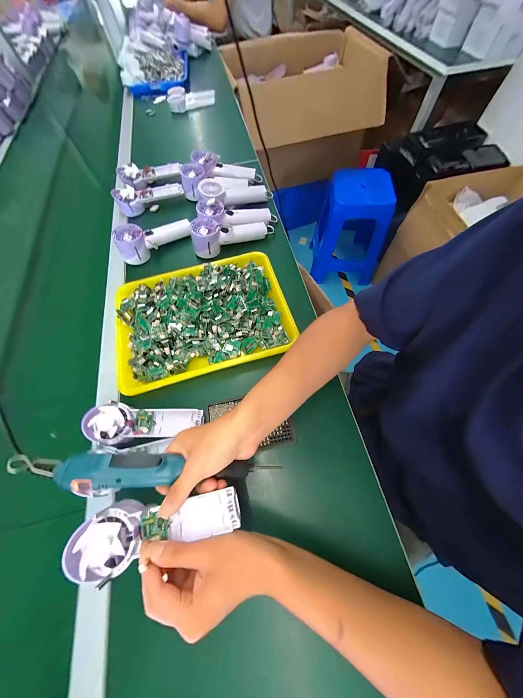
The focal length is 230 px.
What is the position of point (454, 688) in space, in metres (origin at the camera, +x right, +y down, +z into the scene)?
(0.163, 0.286, 0.191)

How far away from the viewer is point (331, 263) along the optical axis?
4.184 feet

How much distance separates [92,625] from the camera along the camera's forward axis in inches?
12.47

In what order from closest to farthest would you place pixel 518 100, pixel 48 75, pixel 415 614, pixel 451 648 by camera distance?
pixel 451 648
pixel 415 614
pixel 518 100
pixel 48 75

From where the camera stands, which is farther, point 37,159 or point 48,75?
point 48,75

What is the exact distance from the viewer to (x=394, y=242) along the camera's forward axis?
105.3cm

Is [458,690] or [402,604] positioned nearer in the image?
[458,690]

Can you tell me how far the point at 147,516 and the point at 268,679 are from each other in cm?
33.6

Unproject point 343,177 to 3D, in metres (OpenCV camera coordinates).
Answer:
(0.365, -0.760, 1.008)

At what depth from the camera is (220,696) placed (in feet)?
1.001

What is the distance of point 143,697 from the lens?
0.898 ft

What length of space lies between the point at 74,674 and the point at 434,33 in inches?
86.34

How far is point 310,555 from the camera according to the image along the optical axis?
261mm

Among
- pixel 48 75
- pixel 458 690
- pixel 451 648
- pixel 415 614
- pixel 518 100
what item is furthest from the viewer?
pixel 48 75

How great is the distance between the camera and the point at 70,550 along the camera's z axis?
9.21 inches

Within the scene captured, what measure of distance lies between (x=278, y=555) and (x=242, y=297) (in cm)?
37.8

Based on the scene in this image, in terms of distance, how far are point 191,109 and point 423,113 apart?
1236mm

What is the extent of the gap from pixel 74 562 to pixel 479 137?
1806mm

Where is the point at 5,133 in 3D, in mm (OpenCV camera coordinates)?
(-872, -733, 774)

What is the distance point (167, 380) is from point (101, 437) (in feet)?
0.416

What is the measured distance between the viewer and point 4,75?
0.814 meters

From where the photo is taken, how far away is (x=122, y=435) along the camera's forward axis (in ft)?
1.169
